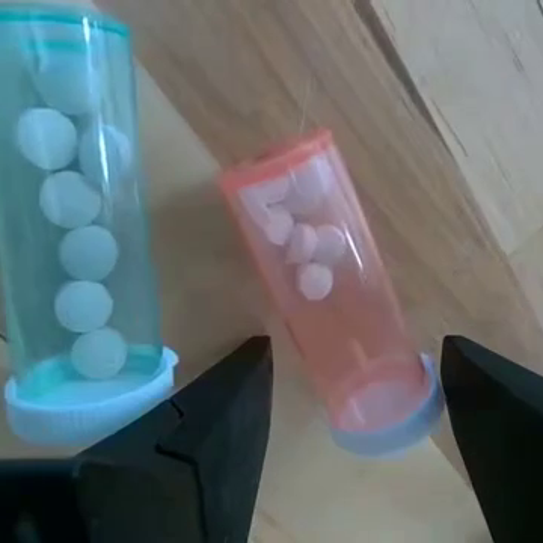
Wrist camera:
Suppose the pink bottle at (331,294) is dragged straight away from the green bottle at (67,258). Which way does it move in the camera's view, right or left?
Right

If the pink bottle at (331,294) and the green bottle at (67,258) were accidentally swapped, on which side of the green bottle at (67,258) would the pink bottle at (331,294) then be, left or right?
Left

